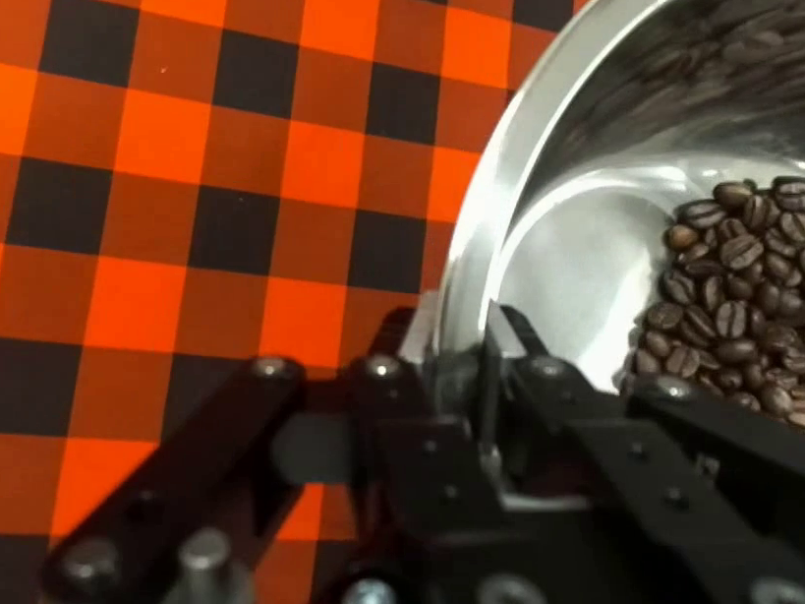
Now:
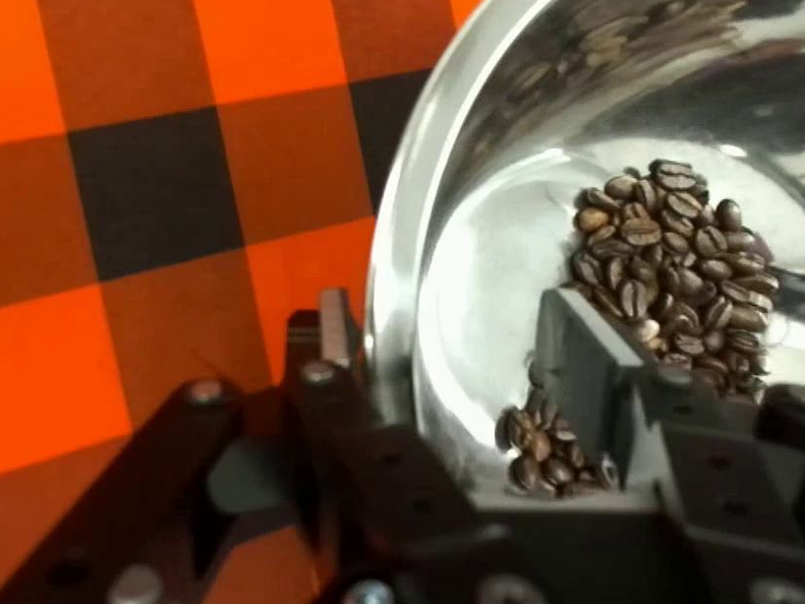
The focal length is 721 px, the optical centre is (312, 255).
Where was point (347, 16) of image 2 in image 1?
out of view
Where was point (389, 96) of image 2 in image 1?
[81, 11]
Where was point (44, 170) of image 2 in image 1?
out of view
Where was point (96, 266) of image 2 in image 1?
out of view
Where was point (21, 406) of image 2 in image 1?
out of view
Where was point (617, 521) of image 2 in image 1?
on the gripper
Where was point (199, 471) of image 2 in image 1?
on the gripper
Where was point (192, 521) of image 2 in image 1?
on the gripper
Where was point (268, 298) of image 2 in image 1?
out of view
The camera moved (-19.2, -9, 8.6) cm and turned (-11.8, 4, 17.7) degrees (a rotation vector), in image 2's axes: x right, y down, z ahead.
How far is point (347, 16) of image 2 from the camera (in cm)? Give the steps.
Match in image 1: out of view, so can't triangulate
Depth ≈ 21.0 cm
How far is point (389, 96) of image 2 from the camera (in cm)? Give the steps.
Match in image 1: (81, 11)
Lens distortion: small
Corrected for the turn = (81, 11) rotated by (11.8, -4, -17.7) degrees = (-95, -73)
Shift in x = -95 - 389 = -484 px
Pixels from centre = -95 - 312 = -407 px
Depth = (focal length × move right - pixels from centre × move ahead) / shift = (721 × (-19.2) - (-407) × 8.6) / (-484) = (-13843.2 - (-3500.2)) / (-484) = -10343 / (-484) = 21.4 cm
